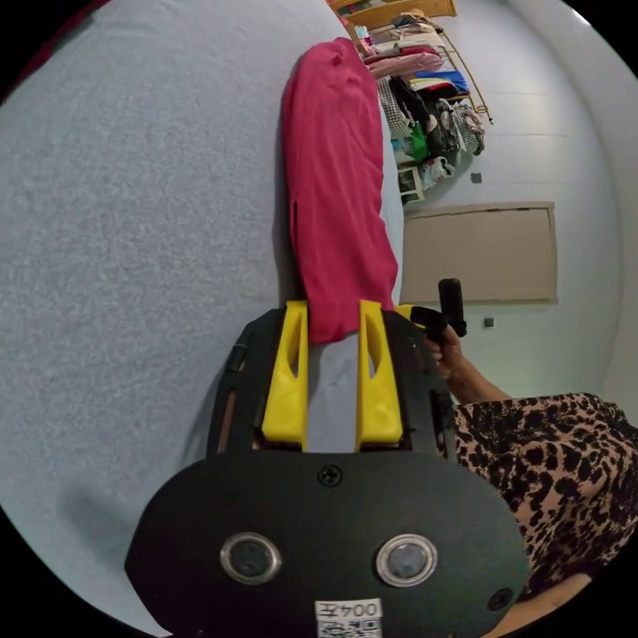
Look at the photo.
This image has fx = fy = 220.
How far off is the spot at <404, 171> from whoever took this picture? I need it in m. Roughly 1.492 m
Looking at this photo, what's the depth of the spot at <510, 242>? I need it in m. Roughly 1.402 m
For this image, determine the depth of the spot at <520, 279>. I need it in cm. Roughly 143.0 cm
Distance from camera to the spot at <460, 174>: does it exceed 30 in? Yes
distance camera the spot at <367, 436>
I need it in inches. Roughly 2.5 in
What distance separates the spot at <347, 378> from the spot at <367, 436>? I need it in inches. Roughly 9.0 in
